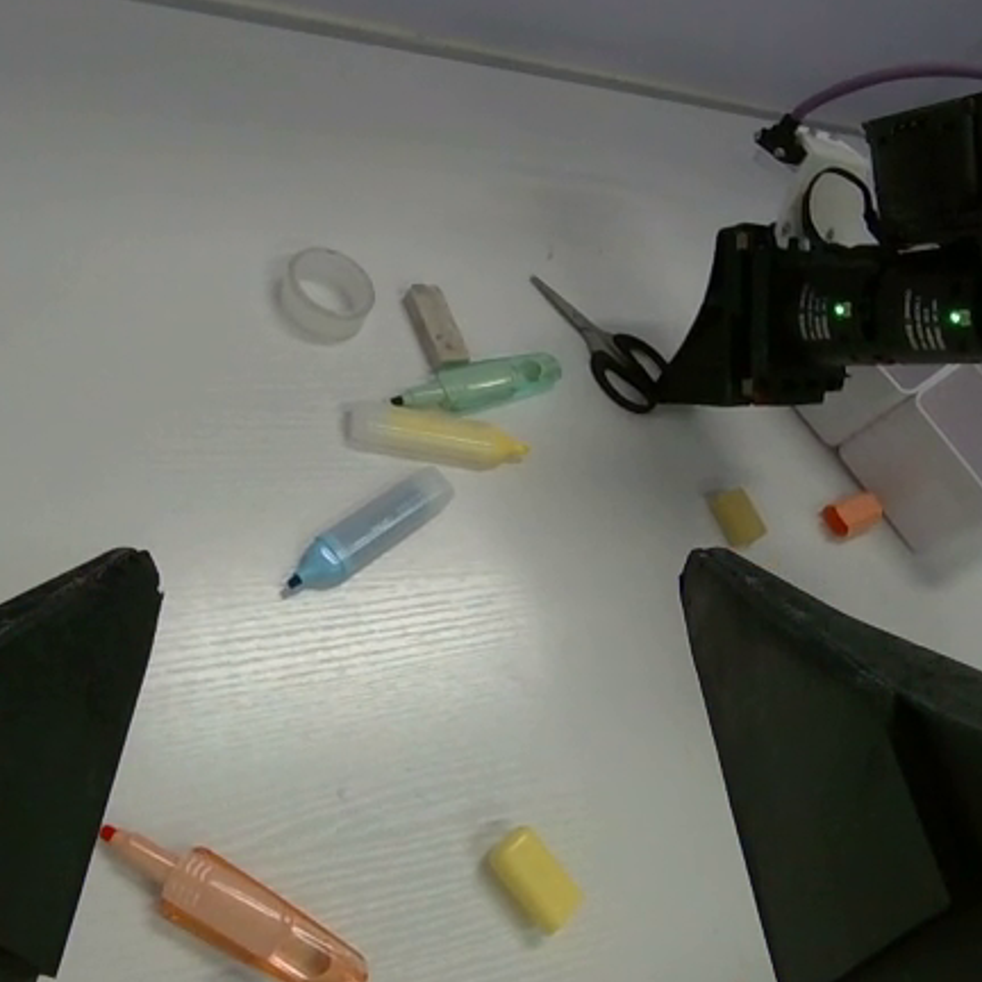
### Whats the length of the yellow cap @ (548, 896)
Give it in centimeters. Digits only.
4.2

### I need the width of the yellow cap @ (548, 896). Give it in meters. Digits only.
0.023

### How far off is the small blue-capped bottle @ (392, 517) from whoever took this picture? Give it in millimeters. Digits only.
438

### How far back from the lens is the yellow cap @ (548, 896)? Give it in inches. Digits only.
14.6

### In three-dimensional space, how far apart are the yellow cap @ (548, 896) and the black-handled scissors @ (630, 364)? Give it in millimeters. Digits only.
325

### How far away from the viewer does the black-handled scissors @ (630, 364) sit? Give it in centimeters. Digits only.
57.0

